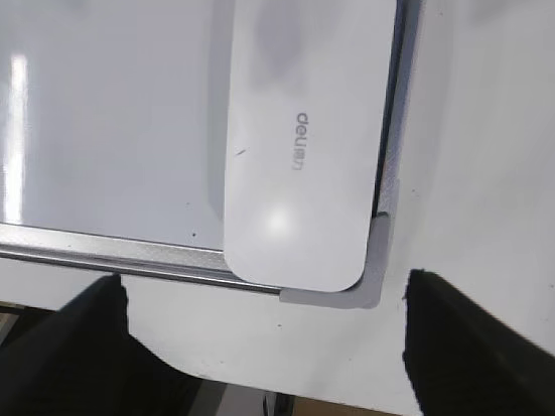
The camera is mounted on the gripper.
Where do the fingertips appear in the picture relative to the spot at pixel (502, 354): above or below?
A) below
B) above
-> B
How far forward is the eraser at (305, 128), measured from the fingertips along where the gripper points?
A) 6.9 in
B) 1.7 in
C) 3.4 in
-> C
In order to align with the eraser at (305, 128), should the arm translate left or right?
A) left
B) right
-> B
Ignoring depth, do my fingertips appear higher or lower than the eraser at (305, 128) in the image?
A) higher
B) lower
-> B
